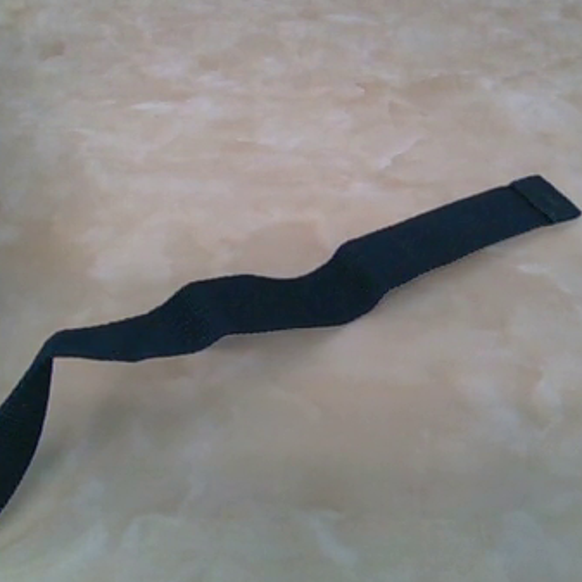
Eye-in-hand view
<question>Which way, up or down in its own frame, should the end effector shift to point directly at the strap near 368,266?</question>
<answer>down</answer>
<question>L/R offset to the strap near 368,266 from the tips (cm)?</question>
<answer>2 centimeters right</answer>
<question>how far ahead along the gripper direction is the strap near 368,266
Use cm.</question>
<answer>14 centimeters</answer>
